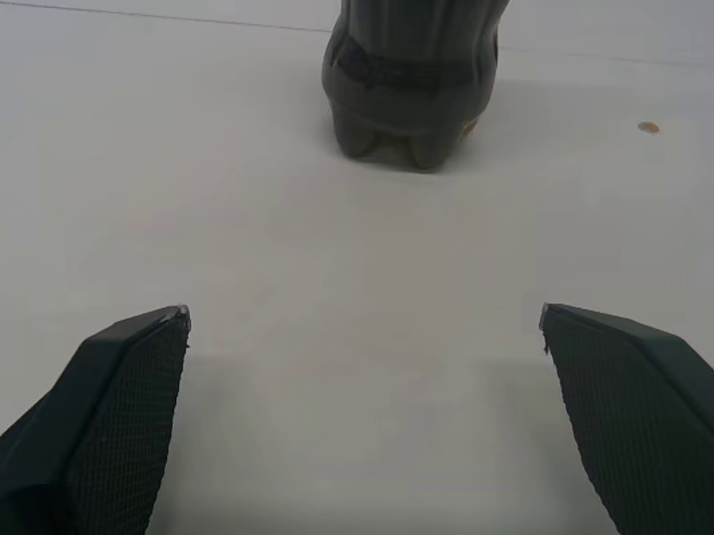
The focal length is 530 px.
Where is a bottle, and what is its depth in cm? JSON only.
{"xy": [409, 66], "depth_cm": 14.4}
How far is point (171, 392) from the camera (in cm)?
9.1
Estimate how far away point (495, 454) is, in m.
0.111
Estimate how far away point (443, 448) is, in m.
0.113
